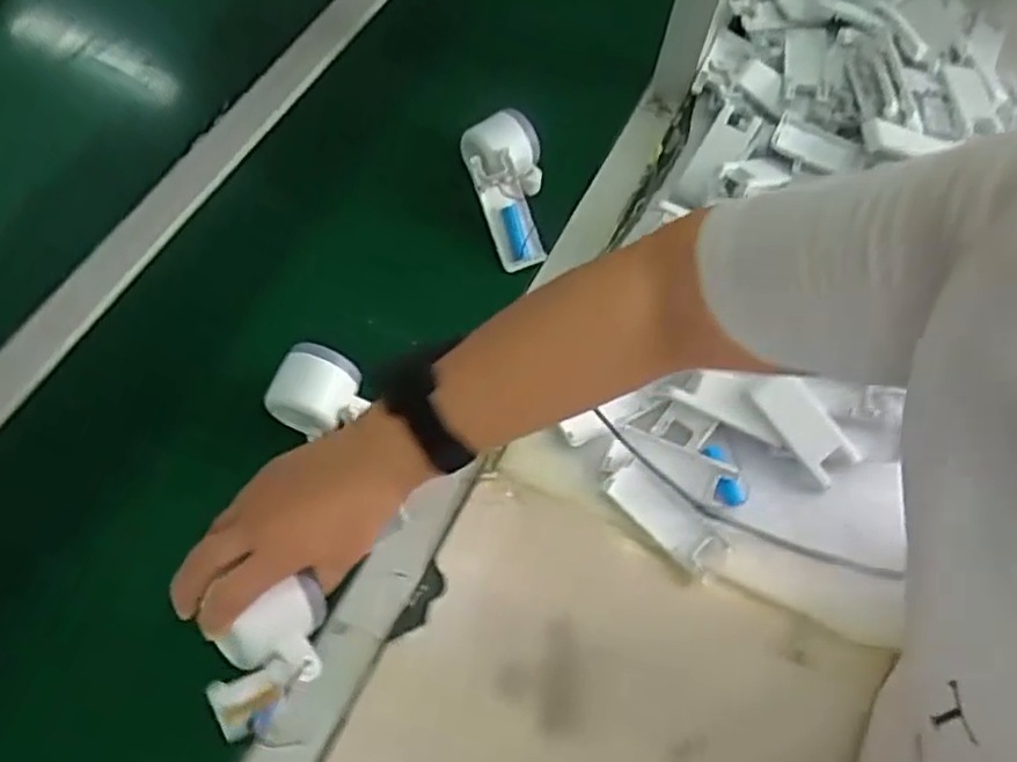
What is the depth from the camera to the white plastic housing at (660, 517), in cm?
60.9
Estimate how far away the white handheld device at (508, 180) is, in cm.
72.7
